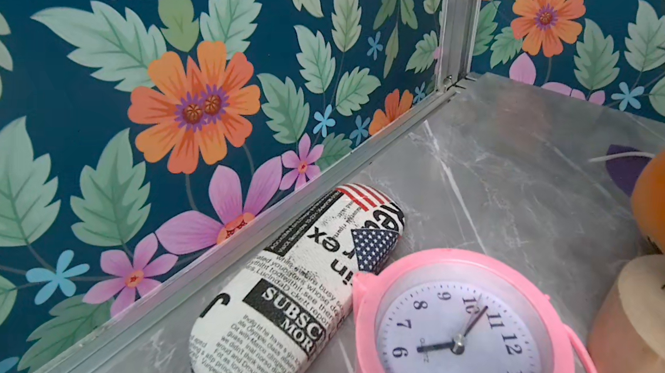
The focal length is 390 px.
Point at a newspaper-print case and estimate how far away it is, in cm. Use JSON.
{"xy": [289, 303], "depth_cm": 21.3}
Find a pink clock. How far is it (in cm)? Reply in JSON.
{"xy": [462, 362], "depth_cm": 18.4}
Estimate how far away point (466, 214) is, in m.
0.322
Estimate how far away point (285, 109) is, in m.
0.356
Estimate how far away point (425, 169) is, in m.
0.373
